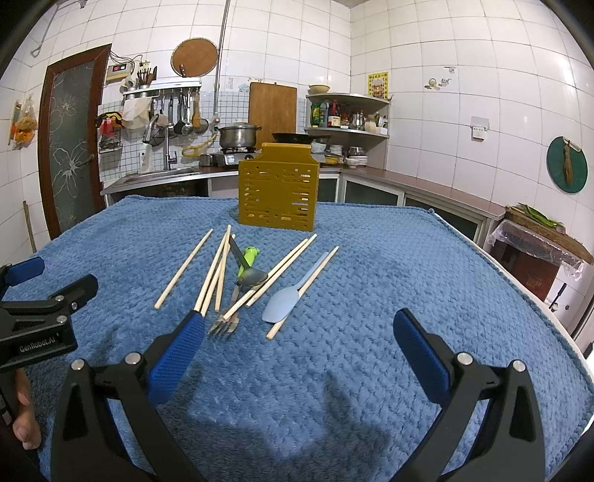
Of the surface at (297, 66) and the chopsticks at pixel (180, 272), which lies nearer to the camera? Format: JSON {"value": "chopsticks at pixel (180, 272)"}
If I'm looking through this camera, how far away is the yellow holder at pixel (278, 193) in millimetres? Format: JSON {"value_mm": 420}
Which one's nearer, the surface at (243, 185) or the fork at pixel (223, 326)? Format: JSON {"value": "fork at pixel (223, 326)"}
